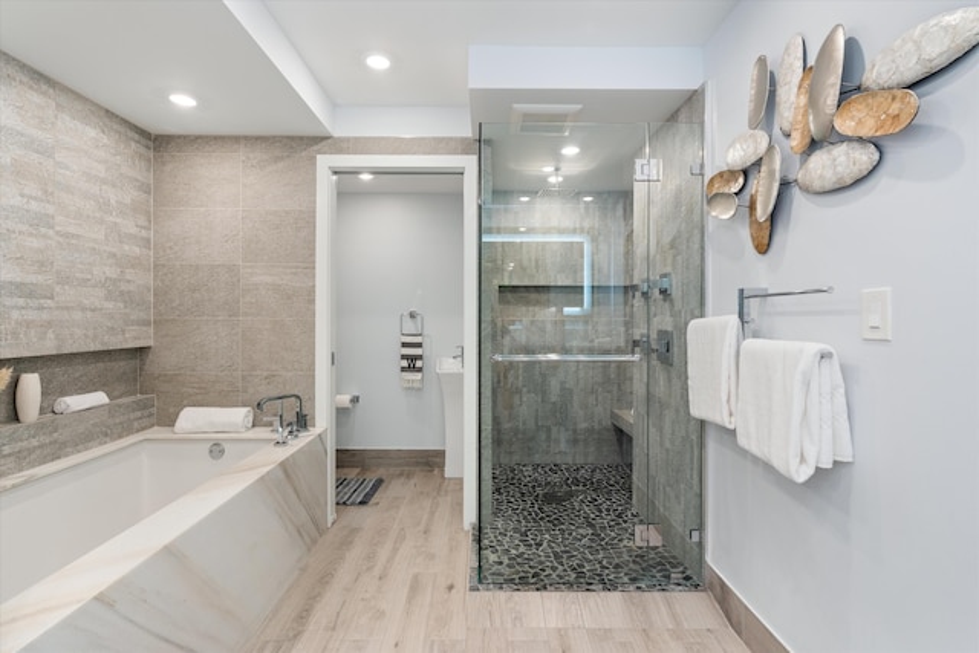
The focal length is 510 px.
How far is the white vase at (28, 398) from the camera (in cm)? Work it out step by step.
Opposite edges: (27, 372), (27, 423)
True size ≈ 22.2 cm
Size in the image = 423 − 372 = 51 px
Depth = focal length × true size / size in the image = 510 × 22.2 / 51 = 222.0 cm
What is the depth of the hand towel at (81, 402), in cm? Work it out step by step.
Opposite edges: (52, 409), (109, 397)
True size ≈ 28.6 cm
Size in the image = √((109 − 52)² + (409 − 397)²) = 58 px
Depth = focal length × true size / size in the image = 510 × 28.6 / 58 = 251.5 cm
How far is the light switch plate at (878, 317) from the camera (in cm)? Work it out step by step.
Opposite edges: (875, 288), (876, 341)
True size ≈ 13.5 cm
Size in the image = √((876 − 875)² + (341 − 288)²) = 53 px
Depth = focal length × true size / size in the image = 510 × 13.5 / 53 = 129.9 cm
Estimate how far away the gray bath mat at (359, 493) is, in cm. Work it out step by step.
Opposite edges: (335, 486), (381, 486)
True size ≈ 32.0 cm
Size in the image = 381 − 335 = 46 px
Depth = focal length × true size / size in the image = 510 × 32.0 / 46 = 354.8 cm
